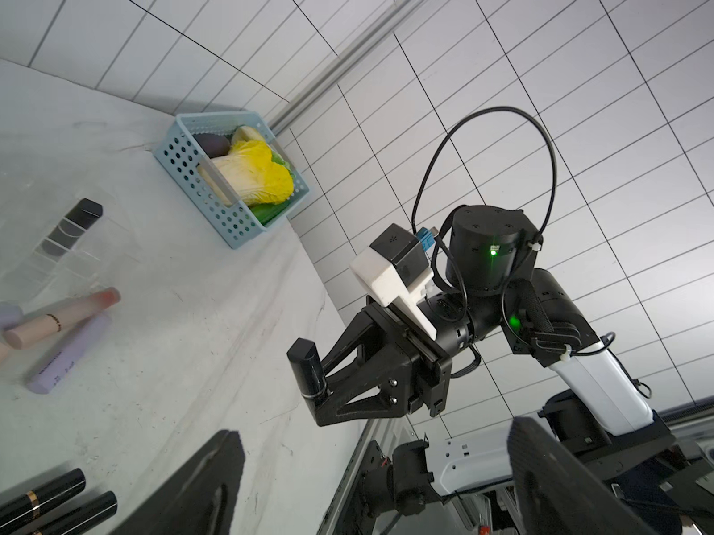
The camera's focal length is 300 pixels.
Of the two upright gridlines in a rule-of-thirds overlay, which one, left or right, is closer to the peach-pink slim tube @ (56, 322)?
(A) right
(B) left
B

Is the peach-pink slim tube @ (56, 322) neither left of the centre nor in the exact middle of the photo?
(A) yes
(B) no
B

